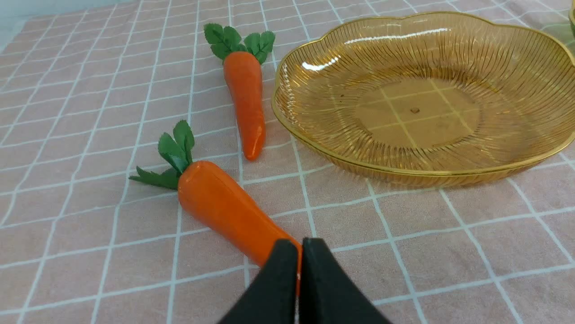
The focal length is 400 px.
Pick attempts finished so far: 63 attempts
which is nearer, the spot at pixel (382, 185) or the spot at pixel (151, 99)
Answer in JSON.
Answer:
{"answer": "spot at pixel (382, 185)"}
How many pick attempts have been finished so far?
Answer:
63 attempts
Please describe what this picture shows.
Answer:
Two orange carrots with green leaves lie beside a see-through amber dish on a checked cloth, with a dark gripper at the bottom edge.
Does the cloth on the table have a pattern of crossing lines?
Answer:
Yes, pale lines cross all over the cloth.
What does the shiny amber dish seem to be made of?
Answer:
It seems to be made of clear tinted plastic or glass.
